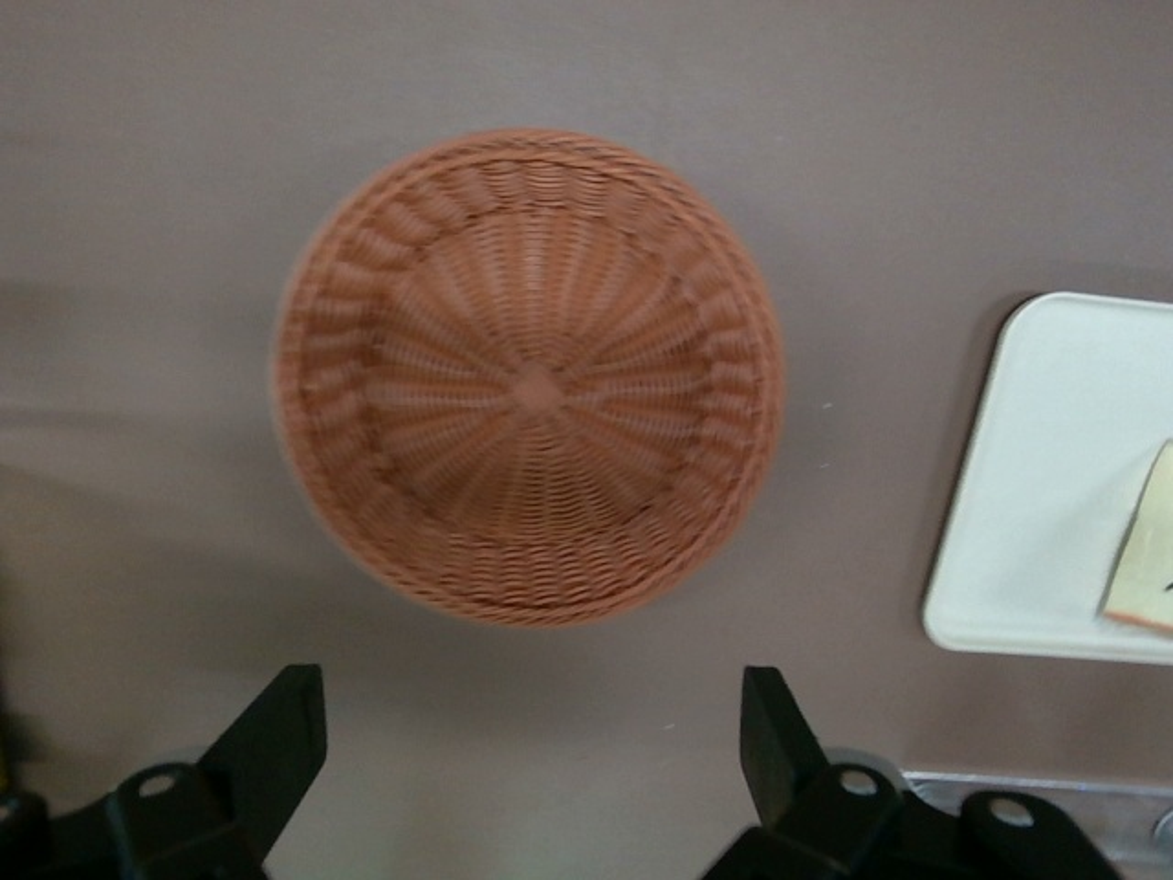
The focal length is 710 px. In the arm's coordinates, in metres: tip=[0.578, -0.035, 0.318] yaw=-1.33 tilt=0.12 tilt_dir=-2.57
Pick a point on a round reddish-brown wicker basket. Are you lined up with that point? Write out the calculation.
Round reddish-brown wicker basket: at (526, 365)
Where the gripper would land: (550, 400)
Offset right in the picture ≈ -0.014 m
Offset up in the picture ≈ 0.023 m
Picture right, in the arm's axes = (cos(yaw), sin(yaw)) = (cos(-1.33), sin(-1.33)) = (0.238, -0.971)
Picture up, in the arm's axes = (-sin(yaw), cos(yaw)) = (0.971, 0.238)
Move = offset right × picture right + offset up × picture up = -0.014 × (0.238, -0.971) + 0.023 × (0.971, 0.238) = (0.019, 0.019) m
New position = tip + move = (0.578, -0.035) + (0.019, 0.019) = (0.597, -0.016) m
Length of the move = √(0.019² + 0.019²) = 0.027 m
Lined up (within 0.02 m)? 0.027 ≥ 0.02, so no
